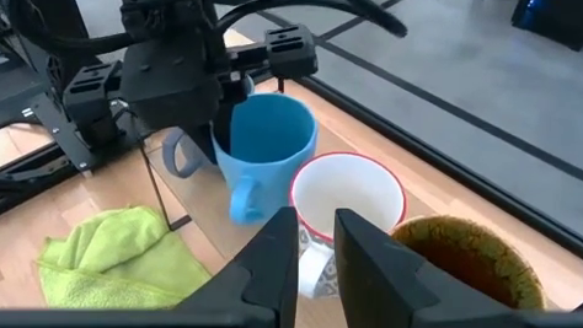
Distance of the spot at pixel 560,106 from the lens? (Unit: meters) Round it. 2.20 m.
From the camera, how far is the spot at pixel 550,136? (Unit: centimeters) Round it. It's roughly 202 cm from the lens.
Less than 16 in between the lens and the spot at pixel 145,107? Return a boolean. true
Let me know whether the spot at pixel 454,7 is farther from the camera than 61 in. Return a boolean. true
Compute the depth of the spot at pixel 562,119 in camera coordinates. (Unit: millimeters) That's 2124 mm.
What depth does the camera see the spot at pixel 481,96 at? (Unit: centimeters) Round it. Maybe 225 cm.
